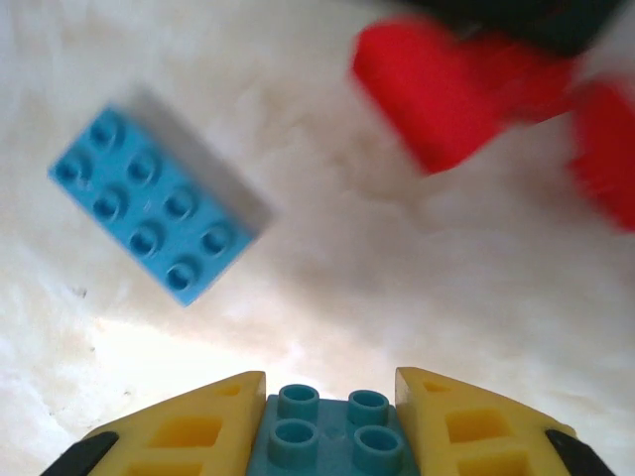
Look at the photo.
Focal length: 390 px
[request] To grab the longer blue brick at pixel (160,207), do I steer left or right? Format: JSON
[reply] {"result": "left"}
[request] After a 0.03 m push forward along its pointing axis, is the end effector still shy of the longer blue brick at pixel (160,207)? Format: JSON
[reply] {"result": true}
[request] How far from the tips of my gripper is the four-stud blue brick at pixel (332,431) in meters? Format: JSON
[reply] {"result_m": 0.017}
[request] Is the longer blue brick at pixel (160,207) higher or lower than the gripper's aim point in the wrist camera, and by what distance in meters? Format: JSON Use signs: + is down.
[reply] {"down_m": -0.028}
